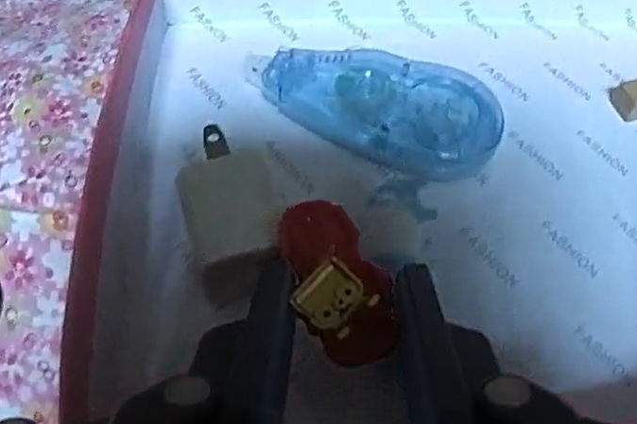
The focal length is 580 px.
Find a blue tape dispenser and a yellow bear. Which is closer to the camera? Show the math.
Blue tape dispenser: pixel (385, 110), depth ~ 17.8 cm
Yellow bear: pixel (339, 285), depth ~ 11.4 cm
Compare the depths: 11.4 < 17.8
Answer: yellow bear
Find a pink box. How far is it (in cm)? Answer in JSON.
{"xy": [117, 92], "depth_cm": 15.7}
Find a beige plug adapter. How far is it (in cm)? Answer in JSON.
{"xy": [226, 210], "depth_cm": 13.6}
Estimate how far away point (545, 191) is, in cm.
17.7
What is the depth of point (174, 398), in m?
0.075
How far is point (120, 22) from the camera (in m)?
0.232
